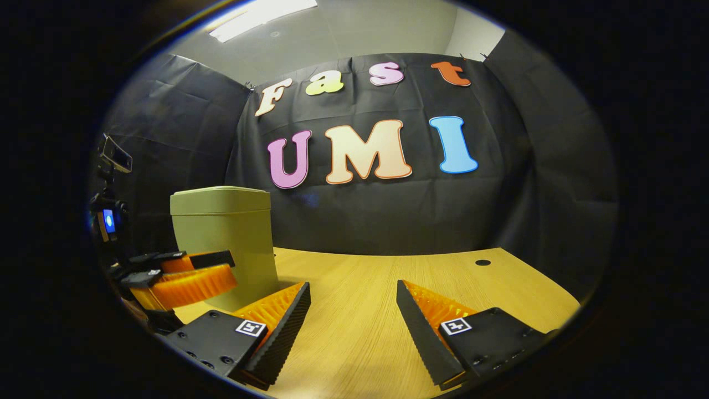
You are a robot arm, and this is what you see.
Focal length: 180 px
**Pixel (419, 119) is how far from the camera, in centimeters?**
68.5 centimeters

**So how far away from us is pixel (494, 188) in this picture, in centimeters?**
57.5 centimeters

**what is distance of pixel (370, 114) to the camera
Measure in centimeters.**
75.4 centimeters

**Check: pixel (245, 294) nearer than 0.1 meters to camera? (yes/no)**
No

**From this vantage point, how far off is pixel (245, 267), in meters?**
0.277 meters

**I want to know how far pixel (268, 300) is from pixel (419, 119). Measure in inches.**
34.2 inches

